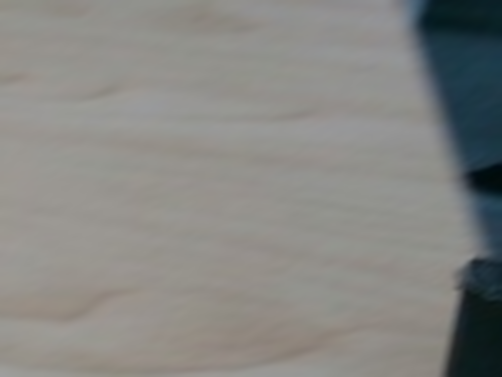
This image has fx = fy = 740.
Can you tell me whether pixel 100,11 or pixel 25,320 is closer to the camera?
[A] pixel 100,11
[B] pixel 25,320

B

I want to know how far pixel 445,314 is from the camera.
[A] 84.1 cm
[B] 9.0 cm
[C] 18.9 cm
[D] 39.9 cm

C

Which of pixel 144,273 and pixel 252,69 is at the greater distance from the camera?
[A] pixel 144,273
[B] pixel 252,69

B

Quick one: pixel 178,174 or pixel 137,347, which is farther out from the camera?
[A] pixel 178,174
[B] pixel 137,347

A

